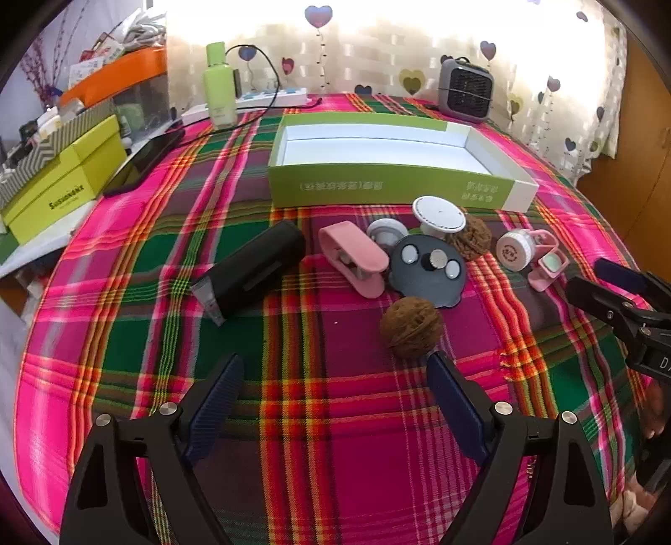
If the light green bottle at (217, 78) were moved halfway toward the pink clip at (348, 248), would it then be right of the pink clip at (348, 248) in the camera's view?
no
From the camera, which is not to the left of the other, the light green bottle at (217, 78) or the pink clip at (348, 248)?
the pink clip
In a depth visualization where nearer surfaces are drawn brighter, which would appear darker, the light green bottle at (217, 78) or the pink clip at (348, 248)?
the light green bottle
